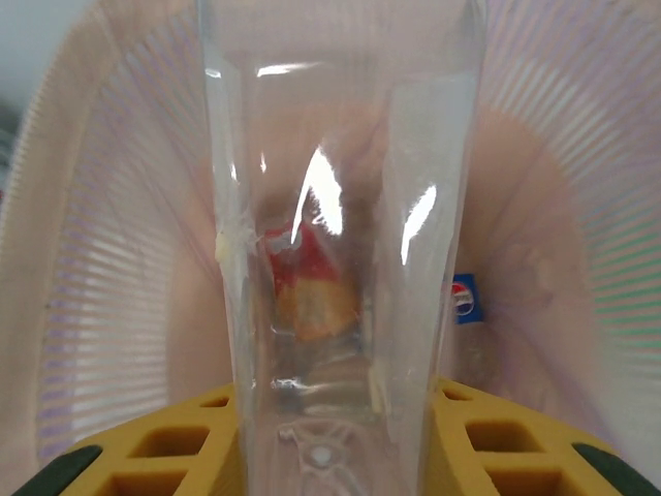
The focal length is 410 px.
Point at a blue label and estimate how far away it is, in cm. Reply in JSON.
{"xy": [465, 289], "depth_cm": 32.8}
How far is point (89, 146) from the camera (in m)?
0.161
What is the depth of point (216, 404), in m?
0.079
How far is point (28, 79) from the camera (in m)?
0.448
